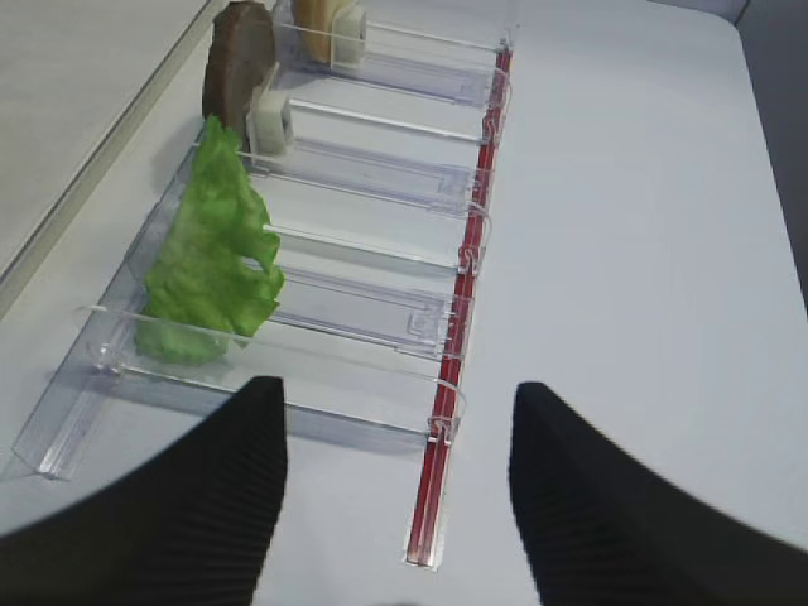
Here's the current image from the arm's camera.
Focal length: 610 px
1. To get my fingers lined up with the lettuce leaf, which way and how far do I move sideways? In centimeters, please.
Left 8.6 centimetres.
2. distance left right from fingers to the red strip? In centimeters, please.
Right 1.5 centimetres.
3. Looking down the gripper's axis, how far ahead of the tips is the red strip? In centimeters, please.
Approximately 13.8 centimetres.
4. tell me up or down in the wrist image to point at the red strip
Down.
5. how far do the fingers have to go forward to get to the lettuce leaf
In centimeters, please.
Approximately 15.8 centimetres.
